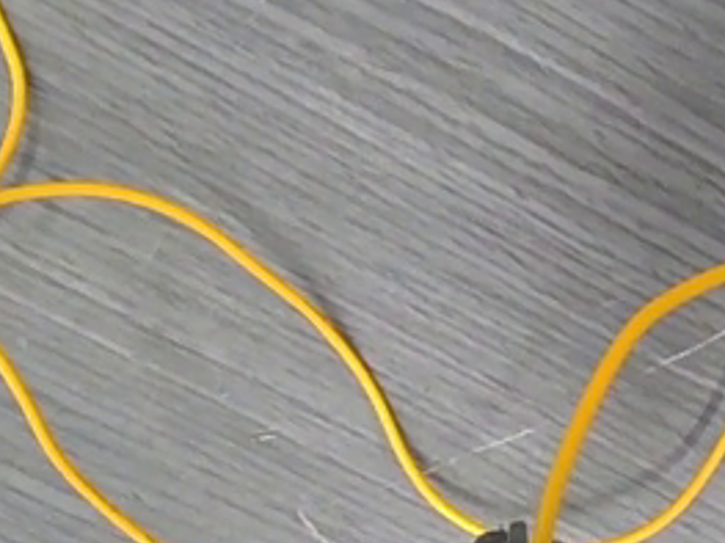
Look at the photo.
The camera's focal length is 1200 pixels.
1. what depth is the point at (494, 483) at
[millimetres]
206 mm
2. what depth is the point at (136, 450) at
[millimetres]
215 mm
3. what depth is the point at (180, 230) at
[millimetres]
205 mm
4. what depth is the point at (53, 373) at
[millimetres]
214 mm
